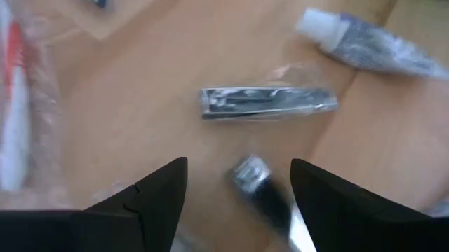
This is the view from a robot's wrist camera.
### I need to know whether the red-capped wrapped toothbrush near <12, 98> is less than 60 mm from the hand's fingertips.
nope

